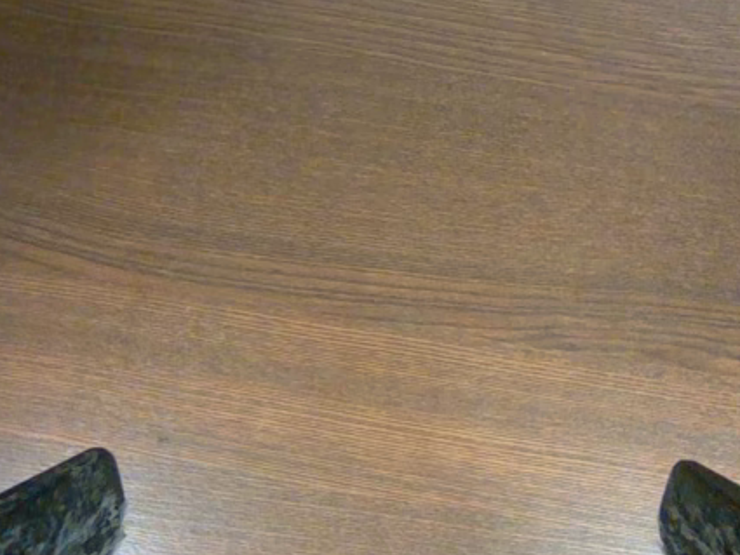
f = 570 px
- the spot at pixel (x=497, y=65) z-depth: 37.1cm
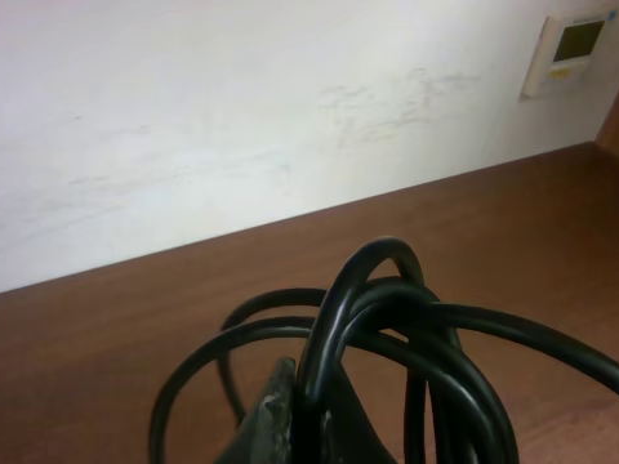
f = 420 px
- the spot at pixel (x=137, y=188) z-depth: 55.9cm
